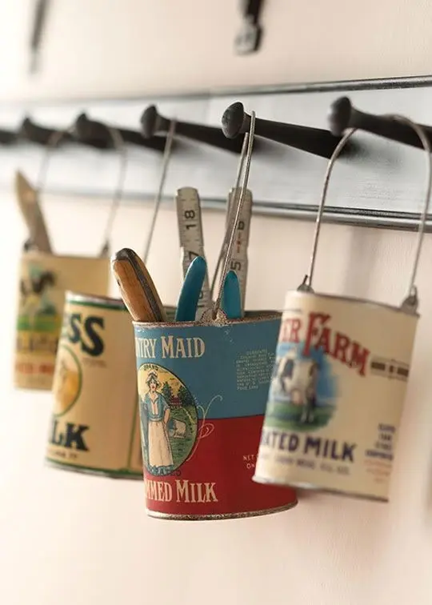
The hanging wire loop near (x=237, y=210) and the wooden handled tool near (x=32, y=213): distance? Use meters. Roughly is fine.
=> 0.27 metres
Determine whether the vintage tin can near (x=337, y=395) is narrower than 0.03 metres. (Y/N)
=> N
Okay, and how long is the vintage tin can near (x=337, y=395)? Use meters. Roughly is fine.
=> 0.11 metres
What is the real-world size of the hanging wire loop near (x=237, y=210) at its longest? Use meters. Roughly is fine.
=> 0.13 metres
